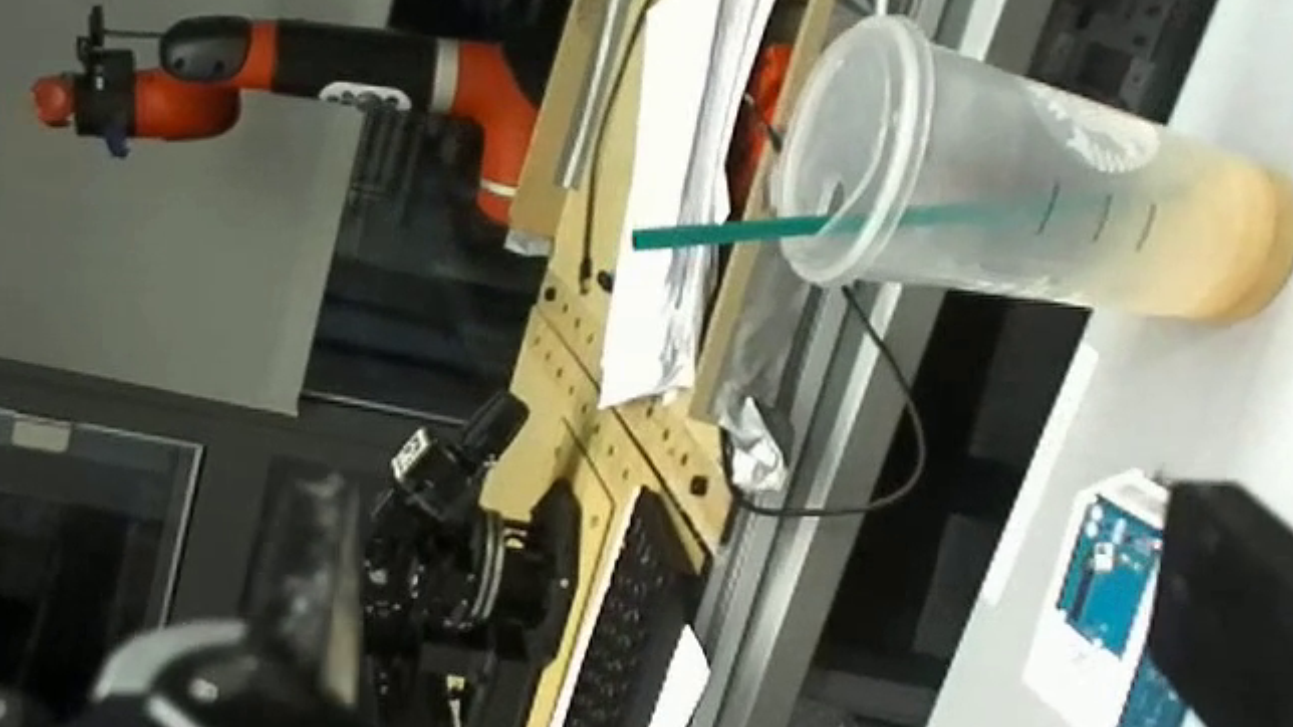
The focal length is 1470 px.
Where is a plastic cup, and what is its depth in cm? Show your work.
Pixel: (1037, 193)
Opposite edges: (790, 123), (1255, 312)
Apparent span = √((1255 - 790)² + (312 - 123)²) = 502 px
True span ≈ 18.8 cm
Distance from the camera = focal length × true span / apparent span = 1470 × 18.8 / 502 = 55.1 cm
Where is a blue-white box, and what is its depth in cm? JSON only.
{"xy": [1109, 617], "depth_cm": 57.1}
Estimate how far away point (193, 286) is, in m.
2.36
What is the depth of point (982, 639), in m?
0.70
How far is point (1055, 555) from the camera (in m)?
0.65
